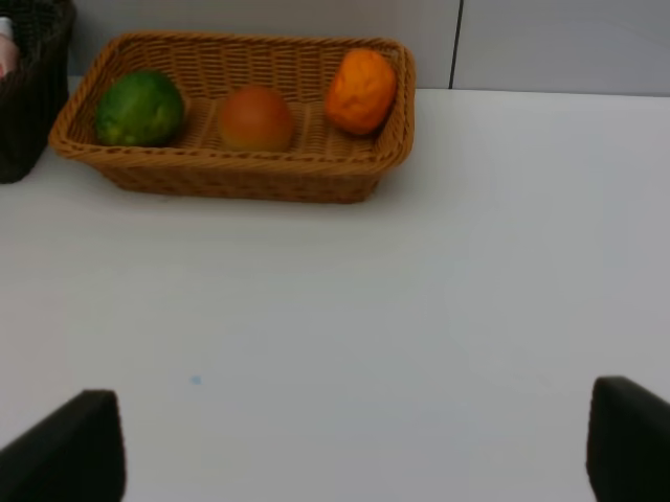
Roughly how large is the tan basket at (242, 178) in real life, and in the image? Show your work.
Physical span: about 30.1 cm
Edges: (62, 111), (413, 122)
Apparent span = sqrt((413 - 62)^2 + (122 - 111)^2) = 351 px
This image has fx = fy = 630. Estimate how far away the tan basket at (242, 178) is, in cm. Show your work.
Distance = focal length * physical span / apparent span = 630 * 30.1 / 351 = 54.0 cm
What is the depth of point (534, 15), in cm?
61.9
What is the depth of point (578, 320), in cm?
46.6
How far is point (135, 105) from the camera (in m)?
0.550
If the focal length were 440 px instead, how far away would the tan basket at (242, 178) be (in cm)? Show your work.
Distance = focal length * physical span / apparent span = 440 * 30.1 / 351 = 37.7 cm
